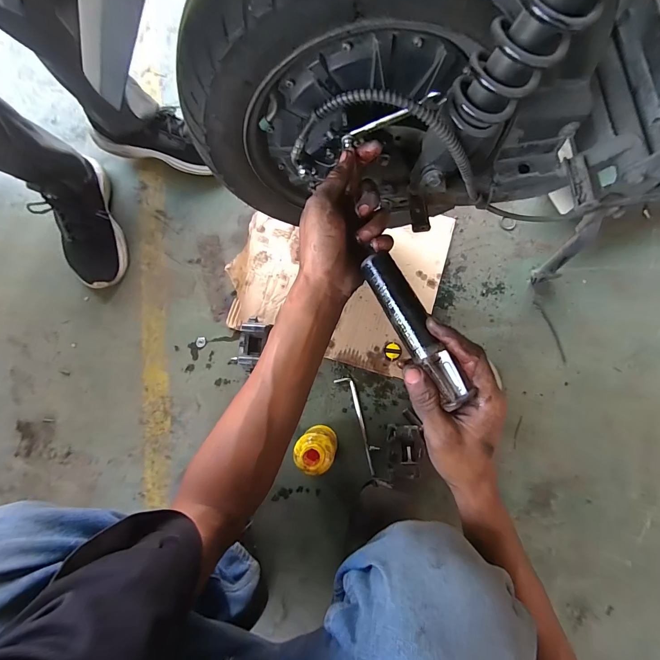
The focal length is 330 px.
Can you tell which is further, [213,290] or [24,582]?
[213,290]

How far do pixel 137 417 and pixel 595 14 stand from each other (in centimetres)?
79.3

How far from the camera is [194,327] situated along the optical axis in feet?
2.25

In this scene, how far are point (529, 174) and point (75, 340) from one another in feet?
2.69

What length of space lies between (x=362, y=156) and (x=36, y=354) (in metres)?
0.72

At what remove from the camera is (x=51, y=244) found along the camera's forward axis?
72.7 cm

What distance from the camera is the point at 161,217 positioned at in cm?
72.7

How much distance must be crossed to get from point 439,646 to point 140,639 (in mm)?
178

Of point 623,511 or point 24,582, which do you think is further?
point 623,511

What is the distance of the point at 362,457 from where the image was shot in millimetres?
618

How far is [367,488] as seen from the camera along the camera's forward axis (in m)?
0.57

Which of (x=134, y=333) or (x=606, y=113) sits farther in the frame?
(x=134, y=333)

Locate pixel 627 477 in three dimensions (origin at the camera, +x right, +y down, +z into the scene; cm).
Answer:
(55.0, 27.1, 57.5)

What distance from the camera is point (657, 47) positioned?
27.3cm

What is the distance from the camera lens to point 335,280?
306 millimetres

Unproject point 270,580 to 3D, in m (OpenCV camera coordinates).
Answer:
(-0.099, 0.434, 0.596)

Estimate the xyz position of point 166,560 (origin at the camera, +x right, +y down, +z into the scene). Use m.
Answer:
(-0.119, 0.170, 0.259)

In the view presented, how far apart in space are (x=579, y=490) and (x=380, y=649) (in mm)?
597

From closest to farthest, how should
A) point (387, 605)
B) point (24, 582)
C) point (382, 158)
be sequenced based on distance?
point (387, 605) → point (24, 582) → point (382, 158)

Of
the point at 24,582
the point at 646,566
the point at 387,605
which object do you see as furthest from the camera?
the point at 646,566

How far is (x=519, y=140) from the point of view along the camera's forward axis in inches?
13.63

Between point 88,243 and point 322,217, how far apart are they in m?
0.60

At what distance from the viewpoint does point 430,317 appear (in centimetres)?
26.9
